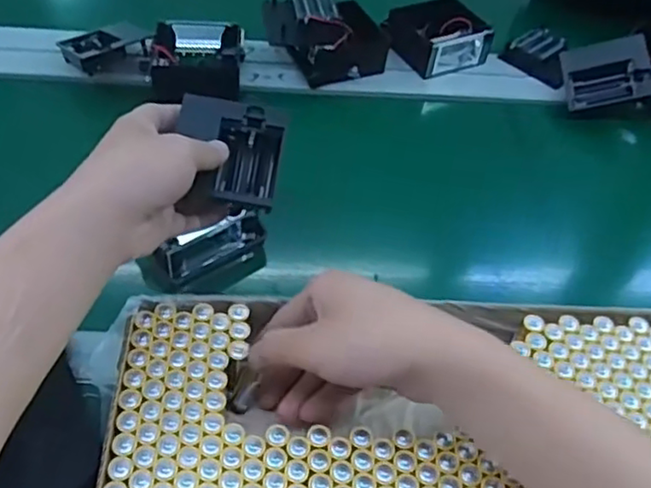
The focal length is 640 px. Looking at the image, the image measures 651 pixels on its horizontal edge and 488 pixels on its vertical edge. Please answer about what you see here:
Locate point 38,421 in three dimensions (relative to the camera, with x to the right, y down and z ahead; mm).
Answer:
(-164, 102, 355)

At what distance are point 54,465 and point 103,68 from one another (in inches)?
17.36

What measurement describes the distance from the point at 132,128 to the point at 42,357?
162mm

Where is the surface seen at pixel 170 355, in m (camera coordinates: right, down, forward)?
(-0.098, 0.070, 0.396)

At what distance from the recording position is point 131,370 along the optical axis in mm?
385

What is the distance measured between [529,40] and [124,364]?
59.1cm

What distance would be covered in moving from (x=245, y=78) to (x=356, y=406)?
388mm

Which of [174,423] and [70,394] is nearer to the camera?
[174,423]

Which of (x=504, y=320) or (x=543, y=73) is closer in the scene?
(x=504, y=320)

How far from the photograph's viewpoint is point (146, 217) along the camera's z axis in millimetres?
381

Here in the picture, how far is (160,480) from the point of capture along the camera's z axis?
34.4 cm

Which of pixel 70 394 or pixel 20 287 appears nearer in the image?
pixel 20 287

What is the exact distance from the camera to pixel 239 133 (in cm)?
47.3

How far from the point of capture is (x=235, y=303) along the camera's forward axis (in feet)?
1.398

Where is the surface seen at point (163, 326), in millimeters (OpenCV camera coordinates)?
(-105, 54, 409)

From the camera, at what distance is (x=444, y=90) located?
704mm

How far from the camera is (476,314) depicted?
1.442 feet

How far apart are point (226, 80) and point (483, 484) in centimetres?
45.3

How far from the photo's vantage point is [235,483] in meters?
0.347

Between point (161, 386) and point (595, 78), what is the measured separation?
0.550 meters

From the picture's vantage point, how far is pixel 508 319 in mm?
441

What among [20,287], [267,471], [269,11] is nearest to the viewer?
[20,287]

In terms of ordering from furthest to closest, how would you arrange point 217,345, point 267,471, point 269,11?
point 269,11 → point 217,345 → point 267,471
